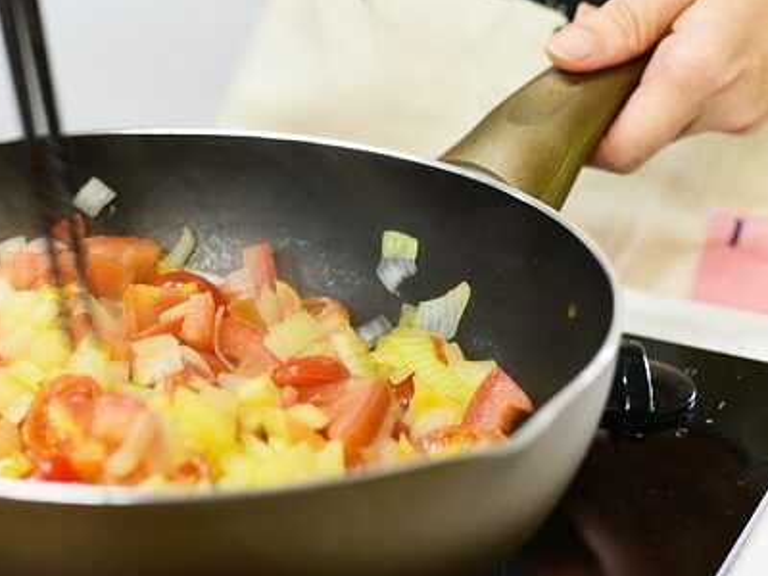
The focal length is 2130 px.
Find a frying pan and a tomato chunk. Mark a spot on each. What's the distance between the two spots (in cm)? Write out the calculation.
Frying pan: at (127, 532), depth ~ 52.7 cm
Tomato chunk: at (456, 440), depth ~ 66.5 cm
Offset in the image plane ~ 9.8 cm
Depth offset = 66.5 - 52.7 = 13.8 cm
Total distance = sqrt(offset in the image plane**2 + depth offset**2) = sqrt(9.8**2 + 13.8**2) = 16.9 cm
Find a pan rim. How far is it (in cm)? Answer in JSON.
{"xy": [123, 496], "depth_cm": 52.1}
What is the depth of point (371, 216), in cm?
78.1
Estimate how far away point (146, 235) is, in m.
0.810
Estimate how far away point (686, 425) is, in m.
0.749
